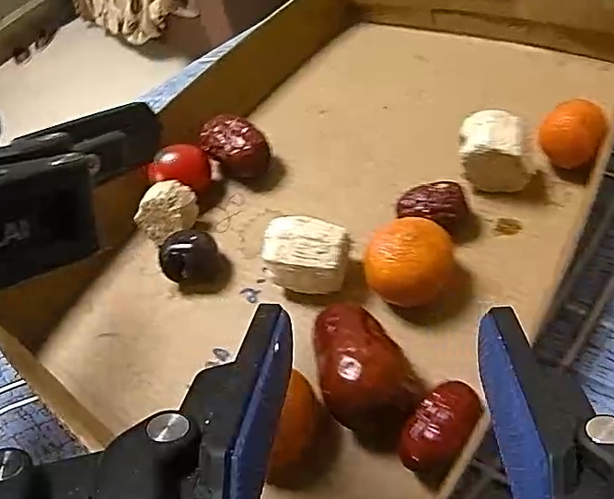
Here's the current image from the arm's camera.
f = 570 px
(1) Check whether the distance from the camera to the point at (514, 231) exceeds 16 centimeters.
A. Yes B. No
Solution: A.
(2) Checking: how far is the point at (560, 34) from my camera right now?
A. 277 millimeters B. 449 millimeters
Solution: A.
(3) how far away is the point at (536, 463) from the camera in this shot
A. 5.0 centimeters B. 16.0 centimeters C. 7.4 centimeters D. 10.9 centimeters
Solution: C.
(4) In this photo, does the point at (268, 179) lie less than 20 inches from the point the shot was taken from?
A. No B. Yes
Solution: B.
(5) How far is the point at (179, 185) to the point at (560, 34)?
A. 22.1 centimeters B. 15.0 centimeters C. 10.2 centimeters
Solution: A.
